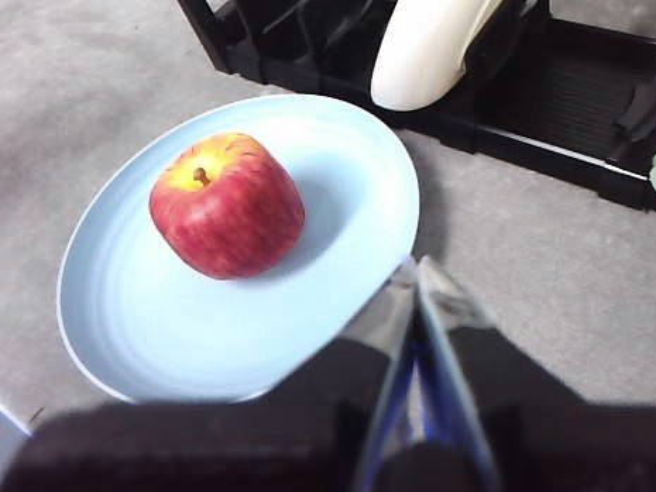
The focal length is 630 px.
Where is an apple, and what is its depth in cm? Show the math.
Pixel: (227, 206)
Opposite edges: (178, 158), (279, 259)
Size in pixels = sqrt((279 - 178)**2 + (259 - 158)**2) = 143 px
Physical size ~ 7.3 cm
Distance from the camera = focal length * physical size / size in pixels = 630 * 7.3 / 143 = 32.2 cm
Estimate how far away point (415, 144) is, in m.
0.396
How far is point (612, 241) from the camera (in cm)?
32.5
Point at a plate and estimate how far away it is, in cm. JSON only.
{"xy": [350, 172], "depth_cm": 37.8}
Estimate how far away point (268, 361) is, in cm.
31.0
